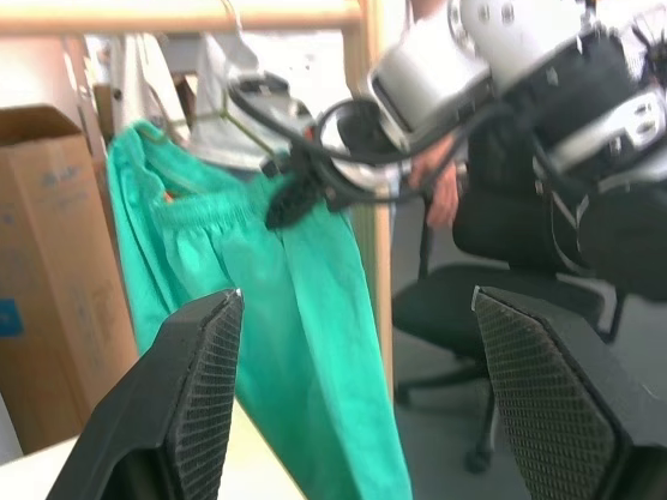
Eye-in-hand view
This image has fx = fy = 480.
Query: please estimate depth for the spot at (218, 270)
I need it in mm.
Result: About 405 mm from the camera.
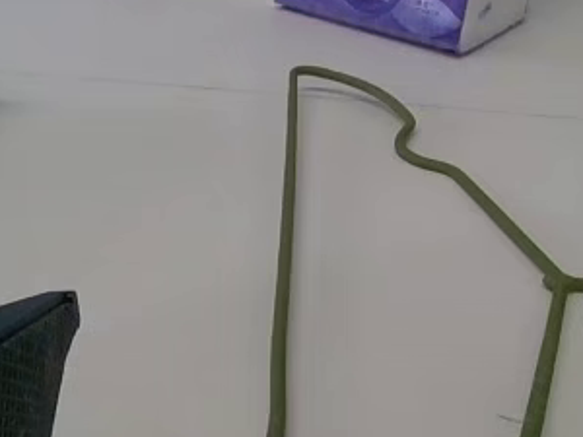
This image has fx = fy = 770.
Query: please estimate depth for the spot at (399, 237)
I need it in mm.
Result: About 255 mm from the camera.
